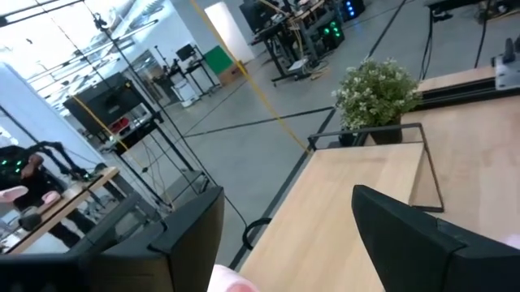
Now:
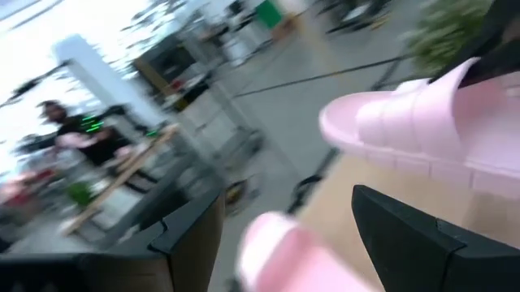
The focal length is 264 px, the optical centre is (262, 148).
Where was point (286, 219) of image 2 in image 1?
[228, 271]
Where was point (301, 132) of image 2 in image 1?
[248, 174]
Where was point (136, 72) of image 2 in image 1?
[74, 110]
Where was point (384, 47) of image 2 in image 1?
[322, 96]
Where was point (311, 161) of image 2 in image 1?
[259, 203]
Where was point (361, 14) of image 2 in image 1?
[302, 66]
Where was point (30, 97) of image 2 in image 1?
out of view
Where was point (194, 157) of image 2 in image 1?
[135, 201]
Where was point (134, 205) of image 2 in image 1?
hidden
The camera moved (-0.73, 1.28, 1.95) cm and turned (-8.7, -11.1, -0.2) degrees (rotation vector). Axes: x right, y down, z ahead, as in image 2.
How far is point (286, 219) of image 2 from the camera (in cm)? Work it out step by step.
Match in image 1: (228, 271)
Lens distortion: small
Without the rotation = (228, 271) rotated by (8.7, 11.1, 0.2) degrees = (280, 224)
Shift in x = 280 - 286 = -6 px, too small to triangulate
Estimated depth ≈ 31.4 cm
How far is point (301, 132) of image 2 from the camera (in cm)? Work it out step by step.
Match in image 1: (248, 174)
Lens distortion: small
Without the rotation = (248, 174) rotated by (8.7, 11.1, 0.2) degrees = (299, 134)
Shift in x = 299 - 301 = -2 px, too small to triangulate
Estimated depth ≈ 267.9 cm
